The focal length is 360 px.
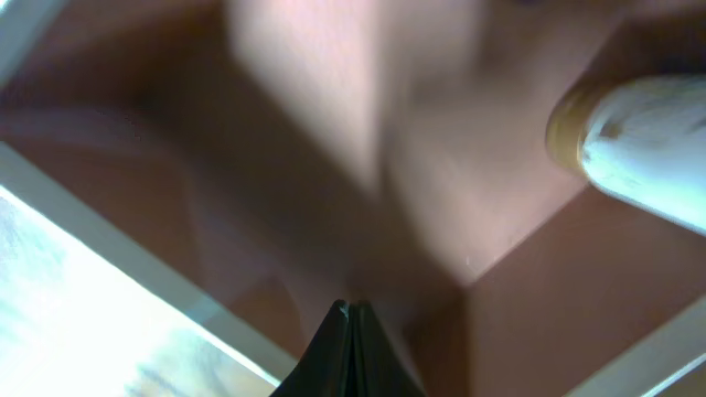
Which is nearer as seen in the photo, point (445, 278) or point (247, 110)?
point (247, 110)

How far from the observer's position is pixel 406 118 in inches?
6.71

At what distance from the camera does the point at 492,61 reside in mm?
166

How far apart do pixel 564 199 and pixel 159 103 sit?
20.7 cm

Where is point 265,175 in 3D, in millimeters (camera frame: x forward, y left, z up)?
(171, 40, 10)

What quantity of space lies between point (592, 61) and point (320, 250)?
0.532ft

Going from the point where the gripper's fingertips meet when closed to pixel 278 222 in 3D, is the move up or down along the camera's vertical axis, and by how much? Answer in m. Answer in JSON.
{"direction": "up", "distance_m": 0.022}

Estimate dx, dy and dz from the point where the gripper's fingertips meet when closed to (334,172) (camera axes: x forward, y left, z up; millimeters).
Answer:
(80, 7, 47)

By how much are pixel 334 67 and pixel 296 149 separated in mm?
41

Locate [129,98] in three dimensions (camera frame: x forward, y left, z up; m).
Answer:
(0.154, 0.095, 0.042)

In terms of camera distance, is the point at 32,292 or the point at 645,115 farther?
the point at 32,292

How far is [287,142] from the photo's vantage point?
0.552 feet

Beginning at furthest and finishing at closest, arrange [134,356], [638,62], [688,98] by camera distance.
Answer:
[134,356] > [638,62] > [688,98]

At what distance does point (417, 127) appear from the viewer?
0.566 ft

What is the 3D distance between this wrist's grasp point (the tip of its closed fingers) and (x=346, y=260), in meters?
0.095

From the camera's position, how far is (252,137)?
166 millimetres

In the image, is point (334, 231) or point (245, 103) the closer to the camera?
point (245, 103)

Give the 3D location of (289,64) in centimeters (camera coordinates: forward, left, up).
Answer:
(15.7, 2.6, 5.8)

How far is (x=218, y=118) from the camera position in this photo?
0.162m

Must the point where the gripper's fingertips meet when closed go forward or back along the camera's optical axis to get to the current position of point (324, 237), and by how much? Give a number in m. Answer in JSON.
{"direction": "forward", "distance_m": 0.089}

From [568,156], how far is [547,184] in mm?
28

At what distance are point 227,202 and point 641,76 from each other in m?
0.209

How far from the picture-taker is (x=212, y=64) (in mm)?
154

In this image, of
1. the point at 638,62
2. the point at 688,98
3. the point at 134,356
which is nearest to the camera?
the point at 688,98

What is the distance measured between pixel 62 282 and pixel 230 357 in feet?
0.308

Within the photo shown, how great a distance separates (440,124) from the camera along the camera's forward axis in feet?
0.568

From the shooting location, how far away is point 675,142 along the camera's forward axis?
117mm
